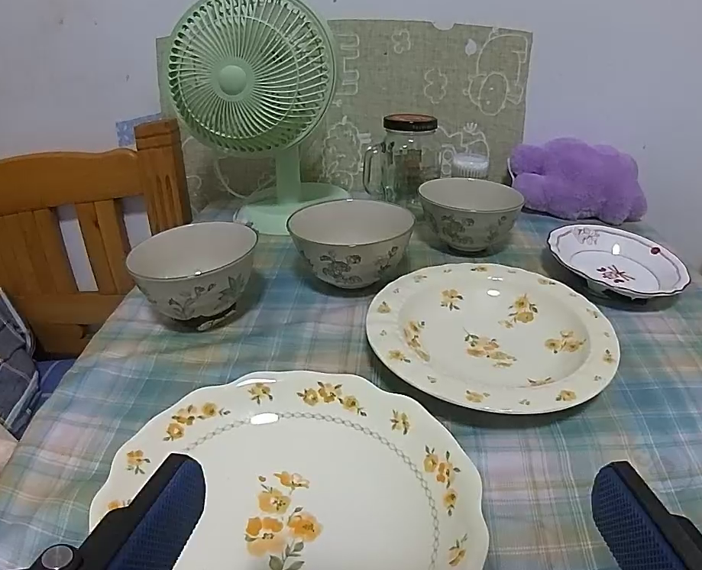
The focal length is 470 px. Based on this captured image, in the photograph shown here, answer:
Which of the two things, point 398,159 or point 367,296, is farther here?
point 398,159

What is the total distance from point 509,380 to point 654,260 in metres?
0.315

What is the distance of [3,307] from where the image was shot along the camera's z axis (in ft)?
2.705

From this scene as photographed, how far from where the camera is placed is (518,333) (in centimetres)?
38.8

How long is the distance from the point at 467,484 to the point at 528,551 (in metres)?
0.057

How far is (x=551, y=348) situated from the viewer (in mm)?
363

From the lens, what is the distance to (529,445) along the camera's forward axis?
0.282 metres

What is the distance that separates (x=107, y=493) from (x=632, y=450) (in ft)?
1.110

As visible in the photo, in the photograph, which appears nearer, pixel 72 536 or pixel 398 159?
pixel 72 536

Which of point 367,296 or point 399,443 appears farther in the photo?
point 367,296

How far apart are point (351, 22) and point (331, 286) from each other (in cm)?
42.2

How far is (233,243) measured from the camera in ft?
1.474

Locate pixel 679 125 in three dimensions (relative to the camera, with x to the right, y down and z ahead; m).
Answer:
(0.560, -0.294, 0.638)

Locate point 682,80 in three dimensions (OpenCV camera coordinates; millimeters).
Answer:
(550, -367, 599)

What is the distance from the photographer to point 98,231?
0.784 metres

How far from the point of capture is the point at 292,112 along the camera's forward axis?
0.503m

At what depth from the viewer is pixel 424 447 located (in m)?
0.258
